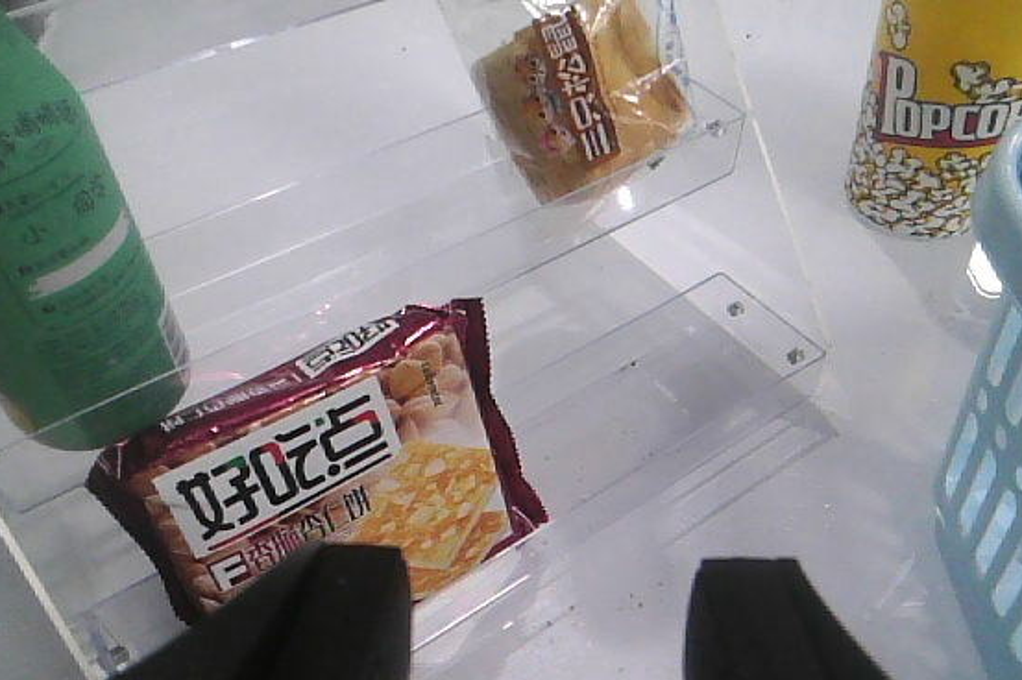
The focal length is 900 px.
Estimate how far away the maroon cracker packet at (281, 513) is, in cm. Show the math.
Actual size ≈ 13.4 cm
Opposite edges: (159, 572), (497, 410)
Apparent size = sqrt((497 - 159)^2 + (572 - 410)^2) = 375 px
Distance = focal length * actual size / apparent size = 900 * 13.4 / 375 = 32.2 cm
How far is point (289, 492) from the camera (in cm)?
31.5
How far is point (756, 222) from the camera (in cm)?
57.5
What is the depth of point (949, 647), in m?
0.385
